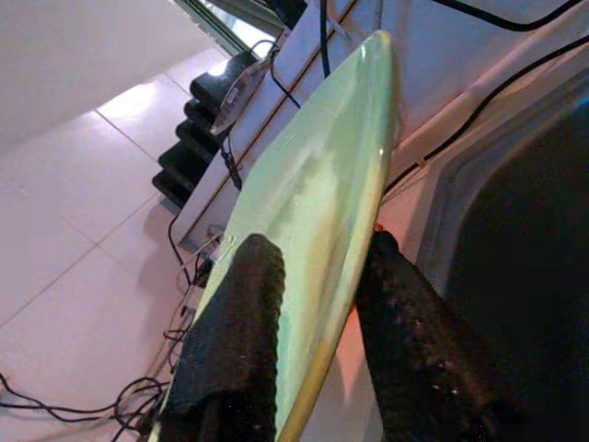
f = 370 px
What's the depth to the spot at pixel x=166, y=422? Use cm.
5.9 cm
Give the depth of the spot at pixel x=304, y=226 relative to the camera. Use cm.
16.5 cm
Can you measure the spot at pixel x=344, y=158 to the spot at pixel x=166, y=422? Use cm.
11.6 cm
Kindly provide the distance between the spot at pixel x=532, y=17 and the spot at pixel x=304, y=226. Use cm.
34.3 cm
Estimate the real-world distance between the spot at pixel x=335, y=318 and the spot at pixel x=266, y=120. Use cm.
49.9 cm
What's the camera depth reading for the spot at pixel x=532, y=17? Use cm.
34.4 cm
